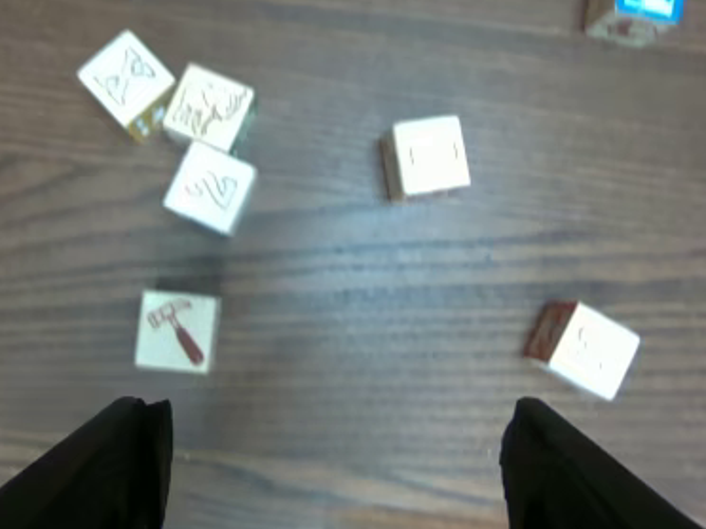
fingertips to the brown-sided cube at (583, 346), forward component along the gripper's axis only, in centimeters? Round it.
~14 cm
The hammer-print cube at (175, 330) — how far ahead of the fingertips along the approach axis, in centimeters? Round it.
~13 cm
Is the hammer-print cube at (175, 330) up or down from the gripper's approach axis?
down
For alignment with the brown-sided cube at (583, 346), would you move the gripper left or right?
right
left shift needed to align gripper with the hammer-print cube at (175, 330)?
yes
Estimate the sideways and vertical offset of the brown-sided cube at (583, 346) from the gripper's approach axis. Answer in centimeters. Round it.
11 cm right / 9 cm down
